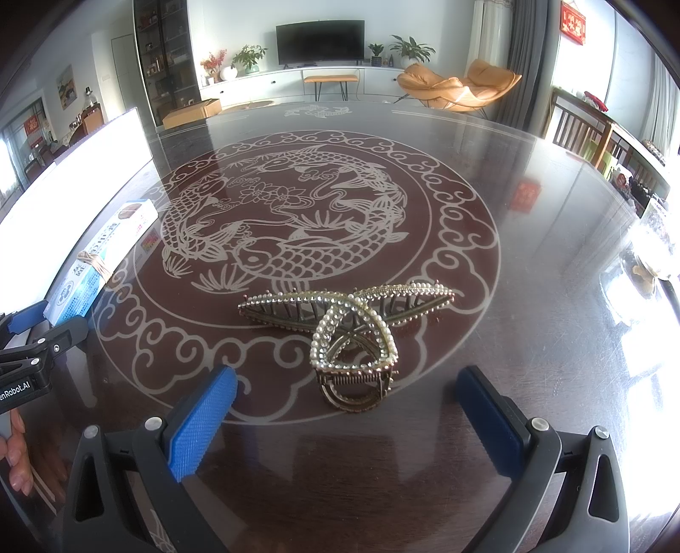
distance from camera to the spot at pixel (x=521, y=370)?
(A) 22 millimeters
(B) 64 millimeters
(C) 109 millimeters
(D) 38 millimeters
C
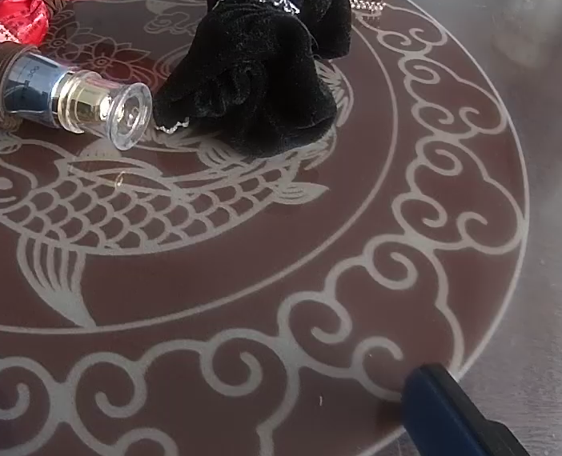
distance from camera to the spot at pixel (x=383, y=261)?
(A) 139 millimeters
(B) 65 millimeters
A
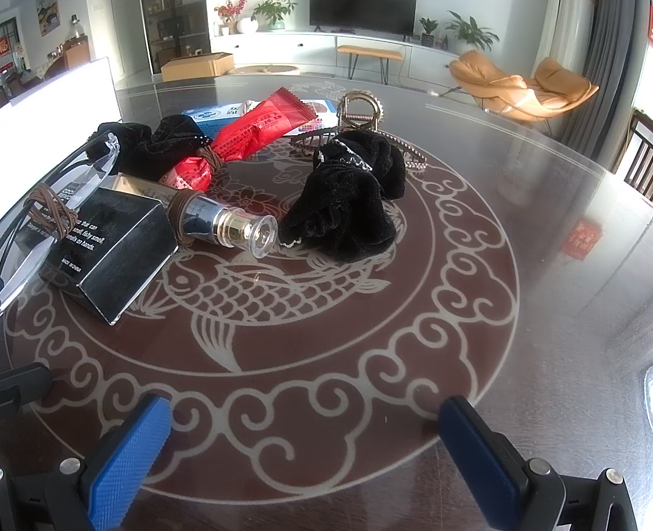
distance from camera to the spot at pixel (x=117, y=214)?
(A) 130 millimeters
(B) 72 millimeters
A
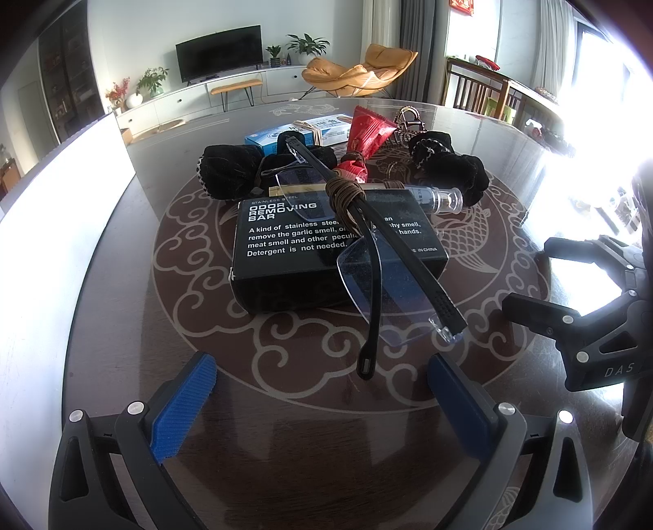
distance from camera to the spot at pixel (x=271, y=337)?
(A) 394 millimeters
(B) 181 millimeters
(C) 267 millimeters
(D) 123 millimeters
D
